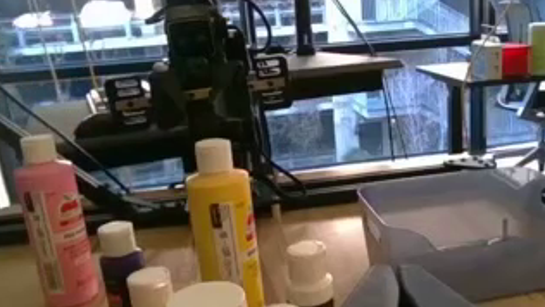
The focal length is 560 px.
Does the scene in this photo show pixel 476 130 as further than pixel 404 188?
Yes

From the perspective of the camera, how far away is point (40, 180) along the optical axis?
21.37 inches

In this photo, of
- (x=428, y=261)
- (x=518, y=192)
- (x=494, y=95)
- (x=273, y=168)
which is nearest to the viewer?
(x=428, y=261)

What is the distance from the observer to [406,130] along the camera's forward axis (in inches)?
135.51

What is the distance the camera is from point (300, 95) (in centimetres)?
123.0

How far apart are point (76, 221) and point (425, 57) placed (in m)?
3.286

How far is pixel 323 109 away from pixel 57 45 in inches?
65.64

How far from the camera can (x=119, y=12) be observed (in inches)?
143.12

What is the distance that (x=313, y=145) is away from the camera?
11.431 ft

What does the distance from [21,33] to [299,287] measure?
3.708 metres

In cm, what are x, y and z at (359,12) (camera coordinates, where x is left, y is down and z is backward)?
(-55.1, -87.0, -350.7)

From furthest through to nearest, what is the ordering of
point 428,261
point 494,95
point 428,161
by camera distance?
1. point 494,95
2. point 428,161
3. point 428,261

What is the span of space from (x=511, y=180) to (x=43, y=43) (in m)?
3.555

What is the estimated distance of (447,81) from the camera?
2.491 meters

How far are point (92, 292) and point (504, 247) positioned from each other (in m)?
0.399

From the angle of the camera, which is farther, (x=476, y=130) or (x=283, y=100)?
(x=476, y=130)

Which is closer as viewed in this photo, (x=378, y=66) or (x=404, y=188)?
(x=404, y=188)

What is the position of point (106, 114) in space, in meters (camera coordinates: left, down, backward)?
(0.305, -0.070, -1.110)

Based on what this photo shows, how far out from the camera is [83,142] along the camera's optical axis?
106.6 centimetres

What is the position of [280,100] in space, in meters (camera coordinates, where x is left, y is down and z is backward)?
(-0.011, -0.056, -0.613)

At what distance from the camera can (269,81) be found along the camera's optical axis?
60.3cm

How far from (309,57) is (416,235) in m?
1.034

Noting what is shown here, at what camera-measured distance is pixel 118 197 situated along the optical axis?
30.35 inches
